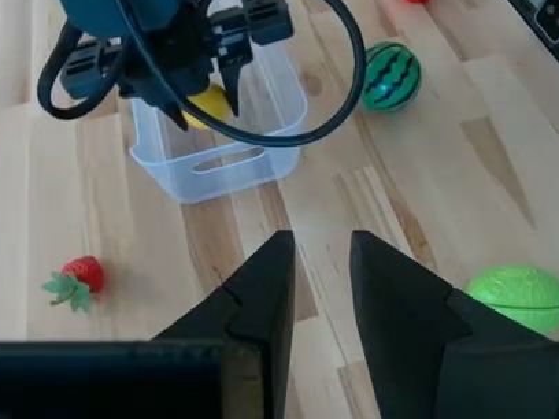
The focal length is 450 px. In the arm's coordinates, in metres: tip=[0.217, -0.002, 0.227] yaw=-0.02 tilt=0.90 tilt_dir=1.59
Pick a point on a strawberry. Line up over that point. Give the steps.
Strawberry: at (77, 282)
Where the gripper would land: (326, 382)
Offset right in the picture ≈ -0.183 m
Offset up in the picture ≈ 0.066 m
Picture right, in the arm's axes = (cos(yaw), sin(yaw)) = (cos(-0.02), sin(-0.02)) = (1.000, -0.020)
Picture up, in the arm's axes = (-sin(yaw), cos(yaw)) = (0.020, 1.000)
Move = offset right * picture right + offset up * picture up = -0.183 * (1.000, -0.020) + 0.066 * (0.020, 1.000) = (-0.182, 0.070) m
Goal = tip + move = (0.217, -0.002) + (-0.182, 0.070) = (0.035, 0.068) m
Length of the move = sqrt((-0.182)^2 + 0.070^2) = 0.195 m
Already lined up (within 0.02 m)? 0.195 >= 0.02, so no
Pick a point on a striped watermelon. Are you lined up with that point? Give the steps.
Striped watermelon: at (391, 88)
Where the gripper would land: (326, 382)
Offset right in the picture ≈ 0.068 m
Offset up in the picture ≈ 0.235 m
Picture right, in the arm's axes = (cos(yaw), sin(yaw)) = (cos(-0.02), sin(-0.02)) = (1.000, -0.020)
Picture up, in the arm's axes = (-sin(yaw), cos(yaw)) = (0.020, 1.000)
Move = offset right * picture right + offset up * picture up = 0.068 * (1.000, -0.020) + 0.235 * (0.020, 1.000) = (0.073, 0.234) m
Goal = tip + move = (0.217, -0.002) + (0.073, 0.234) = (0.290, 0.232) m
Length of the move = sqrt(0.073^2 + 0.234^2) = 0.245 m
Lined up (within 0.02 m)? 0.245 >= 0.02, so no
